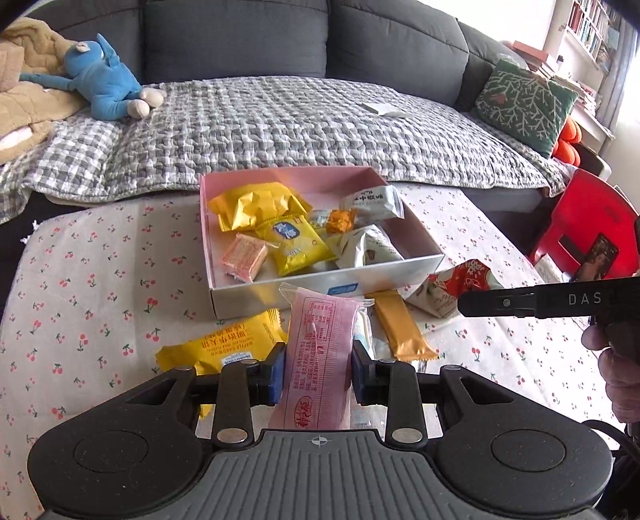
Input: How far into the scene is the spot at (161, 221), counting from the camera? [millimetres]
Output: The camera is 347 mm from the spot at (161, 221).
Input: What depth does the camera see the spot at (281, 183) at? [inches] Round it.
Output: I'd say 16 in.
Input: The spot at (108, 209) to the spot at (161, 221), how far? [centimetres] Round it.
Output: They're about 10 cm apart.
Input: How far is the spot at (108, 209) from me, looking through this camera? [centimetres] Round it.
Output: Approximately 34 cm.
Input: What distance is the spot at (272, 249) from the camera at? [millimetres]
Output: 312 mm, roughly.
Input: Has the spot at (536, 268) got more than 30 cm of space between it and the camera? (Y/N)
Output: Y.
